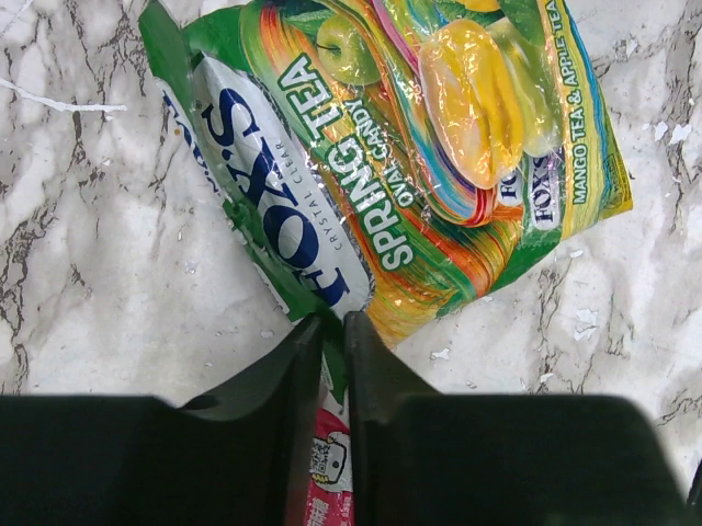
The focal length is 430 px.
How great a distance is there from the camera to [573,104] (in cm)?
14.2

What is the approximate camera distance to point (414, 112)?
0.127 meters

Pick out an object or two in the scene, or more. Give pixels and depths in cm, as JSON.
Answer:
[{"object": "yellow-green Spring Tea snack packet", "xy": [439, 143], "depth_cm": 12.9}, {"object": "red packet", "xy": [327, 482], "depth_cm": 15.6}]

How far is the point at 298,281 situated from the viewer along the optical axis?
0.433 feet

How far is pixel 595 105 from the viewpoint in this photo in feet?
0.476

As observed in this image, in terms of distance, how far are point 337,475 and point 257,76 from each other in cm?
13.5

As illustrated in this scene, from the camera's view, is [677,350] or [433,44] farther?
[677,350]

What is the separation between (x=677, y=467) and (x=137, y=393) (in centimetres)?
24.5

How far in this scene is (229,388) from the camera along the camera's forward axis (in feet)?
0.271

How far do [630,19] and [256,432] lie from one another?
22.0cm

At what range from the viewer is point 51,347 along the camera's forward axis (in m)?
0.146

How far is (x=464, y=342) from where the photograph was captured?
0.177 metres

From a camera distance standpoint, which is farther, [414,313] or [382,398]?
[414,313]

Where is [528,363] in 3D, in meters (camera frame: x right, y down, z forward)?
(0.074, 0.041, 0.184)

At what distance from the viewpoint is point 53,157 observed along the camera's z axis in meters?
0.141

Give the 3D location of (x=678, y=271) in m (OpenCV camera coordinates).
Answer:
(0.149, 0.001, 0.196)

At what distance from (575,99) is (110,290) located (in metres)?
0.171

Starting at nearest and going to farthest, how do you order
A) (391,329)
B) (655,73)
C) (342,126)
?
(342,126) → (391,329) → (655,73)
